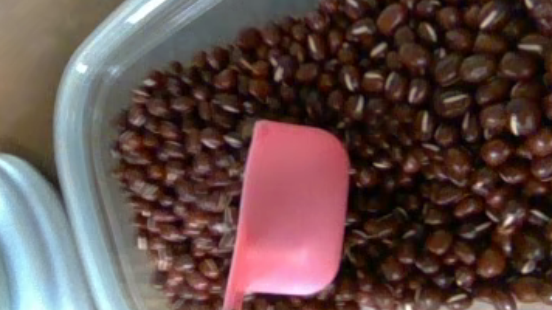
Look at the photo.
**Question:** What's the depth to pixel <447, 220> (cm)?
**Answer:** 13.7 cm.

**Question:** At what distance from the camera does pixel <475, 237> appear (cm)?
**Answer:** 13.2 cm.

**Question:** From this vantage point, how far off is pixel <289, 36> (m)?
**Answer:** 0.150 m.

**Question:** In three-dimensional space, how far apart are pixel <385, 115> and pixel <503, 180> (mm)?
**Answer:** 33 mm.

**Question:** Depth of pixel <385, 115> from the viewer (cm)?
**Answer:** 13.7 cm.

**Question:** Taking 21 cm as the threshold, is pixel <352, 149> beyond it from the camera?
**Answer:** No.

